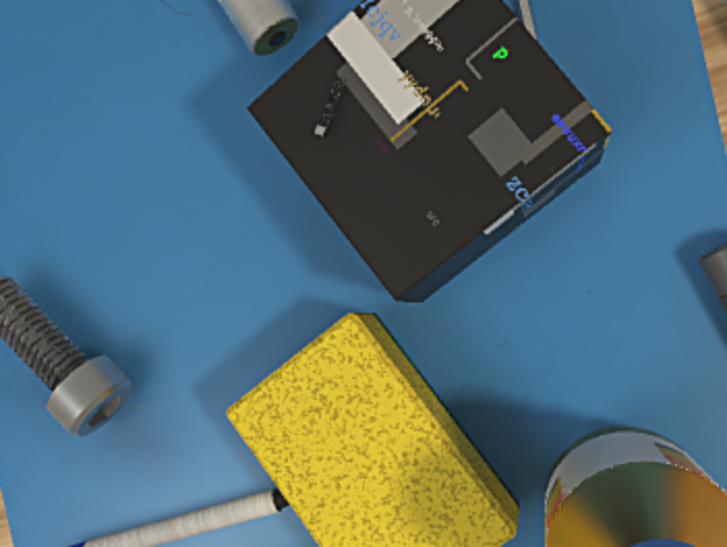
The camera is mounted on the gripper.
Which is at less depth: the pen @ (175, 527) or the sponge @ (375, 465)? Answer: The sponge
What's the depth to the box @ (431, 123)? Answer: 25.3 cm
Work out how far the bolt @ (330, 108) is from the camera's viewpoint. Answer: 25.6 cm
